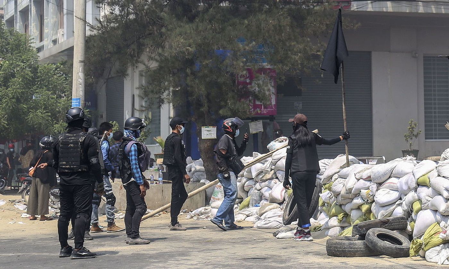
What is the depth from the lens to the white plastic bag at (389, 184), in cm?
1561.7
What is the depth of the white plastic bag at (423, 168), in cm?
1453.1
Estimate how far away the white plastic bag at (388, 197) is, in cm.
1546.9
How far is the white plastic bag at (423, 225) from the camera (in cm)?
1373.4
